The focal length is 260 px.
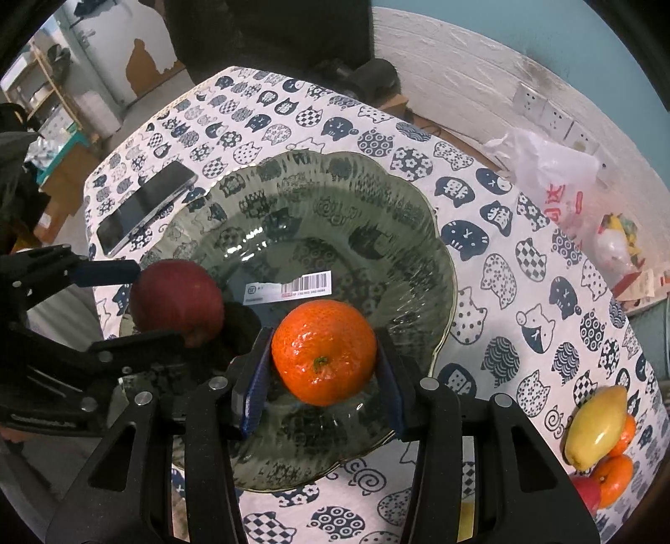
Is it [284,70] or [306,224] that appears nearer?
[306,224]

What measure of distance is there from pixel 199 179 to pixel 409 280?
0.934 feet

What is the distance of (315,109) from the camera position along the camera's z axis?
0.29 metres

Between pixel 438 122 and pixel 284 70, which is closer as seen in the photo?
pixel 284 70

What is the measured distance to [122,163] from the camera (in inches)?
13.22

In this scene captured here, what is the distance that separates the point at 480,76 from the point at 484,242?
2.152 feet

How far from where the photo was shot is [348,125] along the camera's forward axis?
10.45 inches

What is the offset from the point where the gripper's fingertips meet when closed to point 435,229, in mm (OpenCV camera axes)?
(62, -60, 5)

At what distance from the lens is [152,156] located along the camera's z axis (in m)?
0.33

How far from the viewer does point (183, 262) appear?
17.2 cm

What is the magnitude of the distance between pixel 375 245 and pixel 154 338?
170 millimetres

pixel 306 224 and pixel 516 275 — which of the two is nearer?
pixel 516 275

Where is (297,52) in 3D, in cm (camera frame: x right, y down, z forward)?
(-7.1, -60.5, 52.4)

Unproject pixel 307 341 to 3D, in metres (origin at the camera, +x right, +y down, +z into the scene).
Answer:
(-0.006, 0.027, 0.097)

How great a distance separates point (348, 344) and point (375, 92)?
0.80m

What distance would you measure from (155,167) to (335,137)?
285mm

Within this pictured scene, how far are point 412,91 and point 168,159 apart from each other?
78.4 centimetres

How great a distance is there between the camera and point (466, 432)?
0.06 metres

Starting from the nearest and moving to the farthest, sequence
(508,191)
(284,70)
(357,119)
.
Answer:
(508,191) → (357,119) → (284,70)

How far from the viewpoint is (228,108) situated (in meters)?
0.35

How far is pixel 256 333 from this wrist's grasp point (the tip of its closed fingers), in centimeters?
8.3

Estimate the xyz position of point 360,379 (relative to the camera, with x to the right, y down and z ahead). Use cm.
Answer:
(1.5, 4.3, 9.6)

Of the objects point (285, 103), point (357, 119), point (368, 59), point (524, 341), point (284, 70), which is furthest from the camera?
point (368, 59)

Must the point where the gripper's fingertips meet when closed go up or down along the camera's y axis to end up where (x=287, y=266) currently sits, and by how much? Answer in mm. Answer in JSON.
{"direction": "up", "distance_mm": 41}

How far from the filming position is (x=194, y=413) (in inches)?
2.39

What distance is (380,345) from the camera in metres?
0.10

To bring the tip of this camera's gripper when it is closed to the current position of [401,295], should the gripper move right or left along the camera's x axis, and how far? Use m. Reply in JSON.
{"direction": "right", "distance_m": 0.053}
